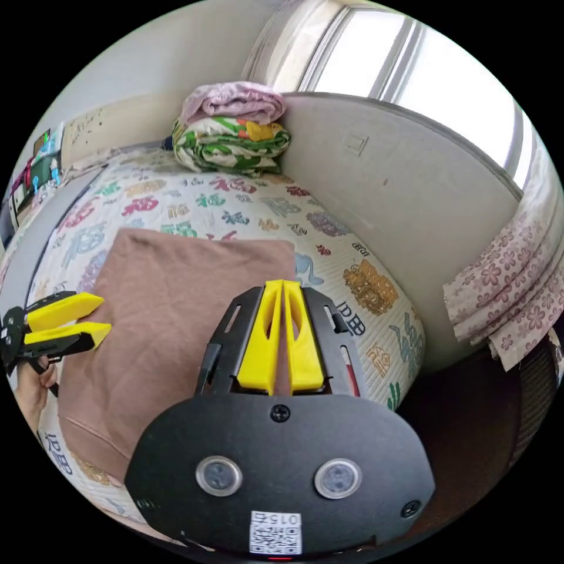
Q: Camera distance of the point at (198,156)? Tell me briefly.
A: Approximately 70 cm.
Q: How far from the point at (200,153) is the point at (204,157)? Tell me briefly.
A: Straight line: 4 cm.
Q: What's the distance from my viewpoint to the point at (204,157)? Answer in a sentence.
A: I'd say 71 cm.
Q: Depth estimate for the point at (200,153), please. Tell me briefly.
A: 69 cm, roughly.
